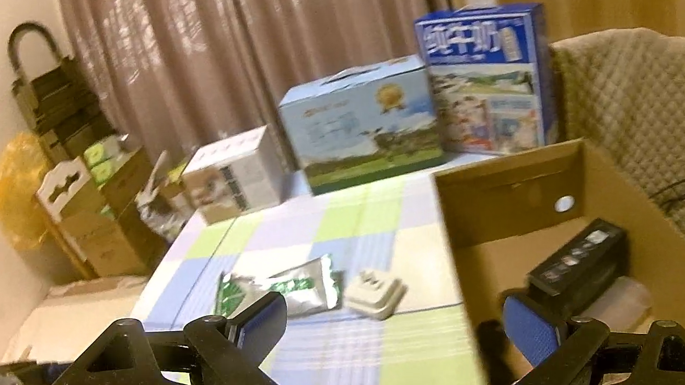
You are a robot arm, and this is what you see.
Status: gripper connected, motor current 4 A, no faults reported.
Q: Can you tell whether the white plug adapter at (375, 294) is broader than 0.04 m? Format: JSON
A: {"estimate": true}
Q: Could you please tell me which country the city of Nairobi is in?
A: Nairobi is in Kenya.
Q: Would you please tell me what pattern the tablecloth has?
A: Pastel checks
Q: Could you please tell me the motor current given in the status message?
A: 4 A
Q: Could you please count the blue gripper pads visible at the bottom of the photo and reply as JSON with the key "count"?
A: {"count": 2}
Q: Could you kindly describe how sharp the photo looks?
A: Slightly blurry
